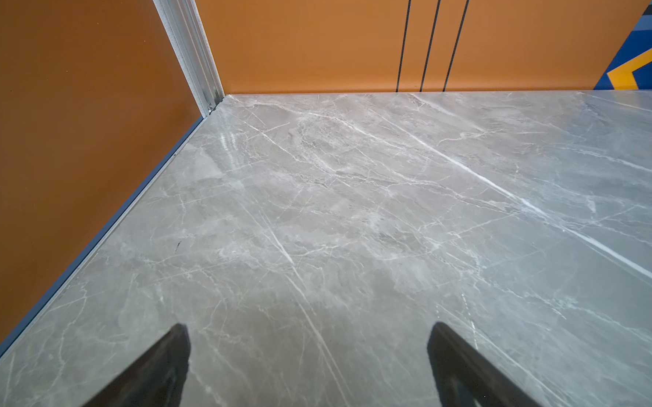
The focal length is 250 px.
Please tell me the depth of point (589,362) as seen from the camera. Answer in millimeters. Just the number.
152
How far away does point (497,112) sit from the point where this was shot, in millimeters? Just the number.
324
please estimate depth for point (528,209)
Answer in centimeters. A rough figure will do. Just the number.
22
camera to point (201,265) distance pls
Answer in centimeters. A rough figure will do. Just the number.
21
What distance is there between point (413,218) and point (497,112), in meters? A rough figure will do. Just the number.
0.21
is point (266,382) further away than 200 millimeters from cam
no
